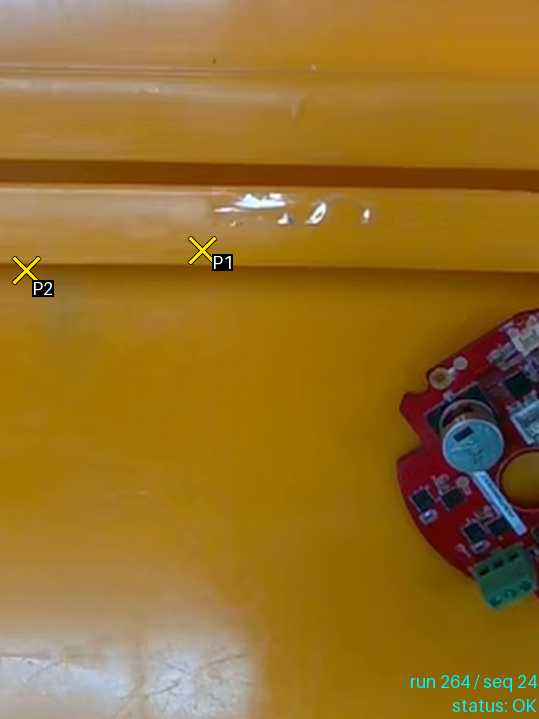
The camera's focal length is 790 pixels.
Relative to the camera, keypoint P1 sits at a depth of 155mm.
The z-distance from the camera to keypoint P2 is 221mm.
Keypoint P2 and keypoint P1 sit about 85mm from each other.
